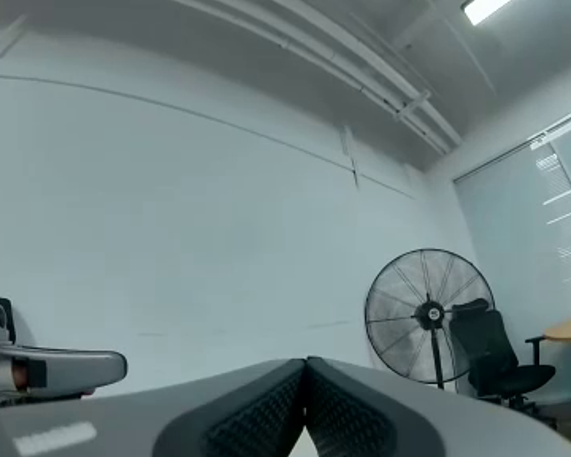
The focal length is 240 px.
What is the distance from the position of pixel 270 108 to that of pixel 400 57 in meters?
1.405

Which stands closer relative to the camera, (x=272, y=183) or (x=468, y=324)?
(x=272, y=183)

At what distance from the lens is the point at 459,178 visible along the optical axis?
87.35 inches

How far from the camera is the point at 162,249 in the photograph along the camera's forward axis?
0.901m

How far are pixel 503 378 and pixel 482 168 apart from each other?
199.4 cm

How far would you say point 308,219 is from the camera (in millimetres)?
1349

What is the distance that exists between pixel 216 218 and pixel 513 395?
2082 millimetres

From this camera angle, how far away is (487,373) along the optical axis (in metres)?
1.197

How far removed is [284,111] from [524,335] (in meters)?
2.713

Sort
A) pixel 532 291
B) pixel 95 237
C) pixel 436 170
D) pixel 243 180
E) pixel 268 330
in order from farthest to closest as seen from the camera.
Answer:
1. pixel 436 170
2. pixel 532 291
3. pixel 243 180
4. pixel 268 330
5. pixel 95 237

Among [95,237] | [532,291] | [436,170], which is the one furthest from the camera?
[436,170]

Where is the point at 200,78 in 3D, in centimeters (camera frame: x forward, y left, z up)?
(136.6, 54.4, 94.3)

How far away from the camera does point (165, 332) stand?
78.7 centimetres

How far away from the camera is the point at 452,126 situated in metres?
2.315

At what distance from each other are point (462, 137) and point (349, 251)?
2.129m

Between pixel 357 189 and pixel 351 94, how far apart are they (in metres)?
1.375

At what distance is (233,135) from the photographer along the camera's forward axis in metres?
1.313

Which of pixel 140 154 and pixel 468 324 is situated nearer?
pixel 140 154

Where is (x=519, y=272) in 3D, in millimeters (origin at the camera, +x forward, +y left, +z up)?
(1545, -2079, -360)

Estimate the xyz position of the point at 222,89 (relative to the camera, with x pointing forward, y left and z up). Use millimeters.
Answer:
(1424, 410, 887)

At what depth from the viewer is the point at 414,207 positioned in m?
2.131

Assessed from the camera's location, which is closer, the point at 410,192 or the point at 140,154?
the point at 140,154

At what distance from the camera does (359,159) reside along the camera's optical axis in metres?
1.901
